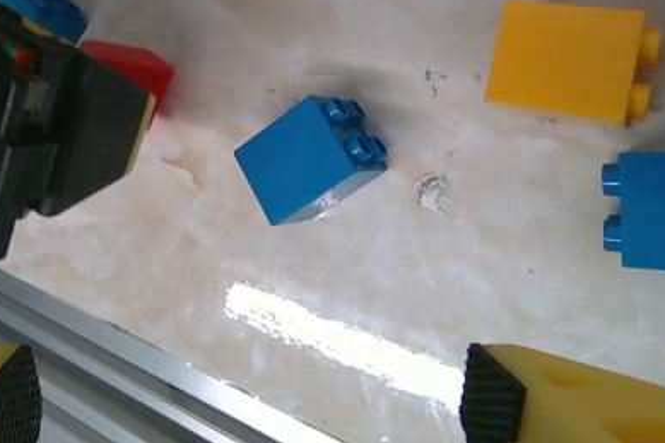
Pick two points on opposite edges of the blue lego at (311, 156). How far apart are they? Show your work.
True size ≈ 4.9 cm
Opposite edges: (255, 195), (364, 122)
Size in pixels = √((364 - 255)² + (195 - 122)²) = 131 px
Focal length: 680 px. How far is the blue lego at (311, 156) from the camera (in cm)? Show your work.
Depth = focal length · true size / size in pixels = 680 · 4.9 / 131 = 25.4 cm
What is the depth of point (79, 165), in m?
0.233
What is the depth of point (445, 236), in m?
0.240
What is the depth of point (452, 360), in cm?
23.7
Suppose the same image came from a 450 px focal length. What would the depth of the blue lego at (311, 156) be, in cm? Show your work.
Depth = focal length · true size / size in pixels = 450 · 4.9 / 131 = 16.8 cm
